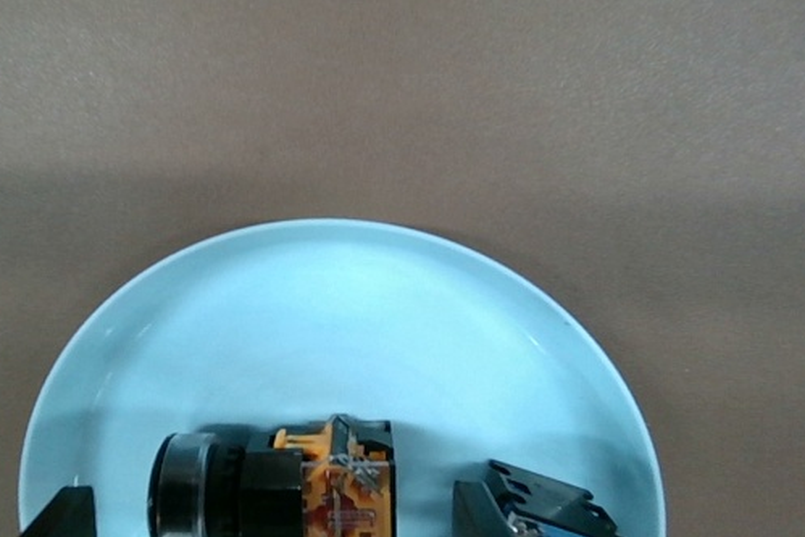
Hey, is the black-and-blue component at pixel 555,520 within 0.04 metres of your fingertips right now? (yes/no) no
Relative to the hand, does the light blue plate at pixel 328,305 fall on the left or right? right
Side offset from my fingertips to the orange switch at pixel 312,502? right by 0.009 metres
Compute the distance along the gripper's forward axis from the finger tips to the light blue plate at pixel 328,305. around 0.022 metres
